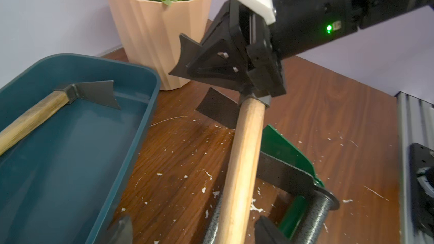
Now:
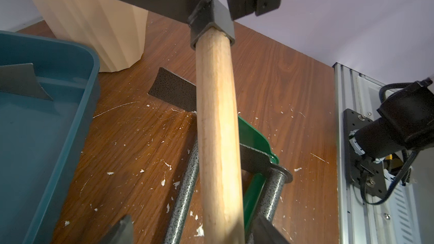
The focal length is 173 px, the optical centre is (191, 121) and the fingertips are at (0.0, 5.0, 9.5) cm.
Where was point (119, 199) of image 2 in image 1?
[165, 198]
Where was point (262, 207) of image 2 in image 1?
[303, 228]
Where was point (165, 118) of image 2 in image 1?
[208, 132]
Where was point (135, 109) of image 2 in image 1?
[183, 122]
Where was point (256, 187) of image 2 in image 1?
[297, 210]
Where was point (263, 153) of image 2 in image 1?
[307, 173]
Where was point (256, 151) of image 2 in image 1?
[299, 171]
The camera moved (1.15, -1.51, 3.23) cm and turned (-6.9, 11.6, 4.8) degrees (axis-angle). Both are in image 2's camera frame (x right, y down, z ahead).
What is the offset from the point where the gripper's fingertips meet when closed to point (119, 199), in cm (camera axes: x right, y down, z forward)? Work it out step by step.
Same point in image 1: (165, 198)
Lens distortion: small
Without the rotation = (165, 198) rotated by (6.9, -11.6, -4.8) degrees = (136, 180)
Disparity in y = 180 - 199 = -19 px
Pixels from centre = 180 - 121 = 59 px
Depth = (focal length × move down - pixels from centre × move ahead) / disparity = (173 × (-1.51) - 59 × 3.23) / (-19) = (-261.23 - 190.57) / (-19) = -451.8 / (-19) = 23.8 cm
Right of the camera ≈ -9.9 cm
Down from the camera ≈ 10.1 cm
From the fingertips = (right, down, depth) - fingertips = (-9.9, 10.1, 23.8) - (0.0, 5.0, 9.5) = (-9.9, 5.1, 14.3) cm
Would closing now pinch that exact spot? no
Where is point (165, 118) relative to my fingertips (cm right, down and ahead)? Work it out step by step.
Same point in image 1: (208, 132)
Lens distortion: small
Without the rotation = (208, 132) rotated by (6.9, -11.6, -4.8) degrees = (173, 111)
Disparity in x = 173 - 165 = 8 px, too small to triangulate
Estimated depth ≈ 31.6 cm
Right of the camera = (x - centre x) × depth / focal length = (165 - 191) × 31.6 / 173 = -4.7 cm
Down from the camera = (y - centre y) × depth / focal length = (118 - 121) × 31.6 / 173 = -0.5 cm
From the fingertips = (right, down, depth) - fingertips = (-4.7, -0.5, 31.6) - (0.0, 5.0, 9.5) = (-4.7, -5.5, 22.1) cm
Would closing now pinch that exact spot? no
